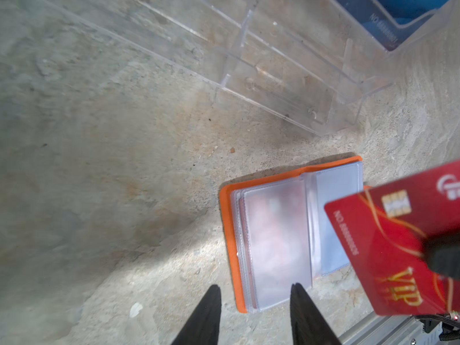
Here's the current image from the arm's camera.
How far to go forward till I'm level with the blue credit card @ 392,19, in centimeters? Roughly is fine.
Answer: 8
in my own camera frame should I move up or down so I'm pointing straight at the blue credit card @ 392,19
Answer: up
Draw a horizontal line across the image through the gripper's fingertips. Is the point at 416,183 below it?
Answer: no
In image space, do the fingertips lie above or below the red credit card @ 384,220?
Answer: below
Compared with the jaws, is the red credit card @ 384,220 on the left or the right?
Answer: right
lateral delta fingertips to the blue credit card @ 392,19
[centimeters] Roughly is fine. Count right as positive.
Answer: 8
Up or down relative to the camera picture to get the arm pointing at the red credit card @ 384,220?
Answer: up
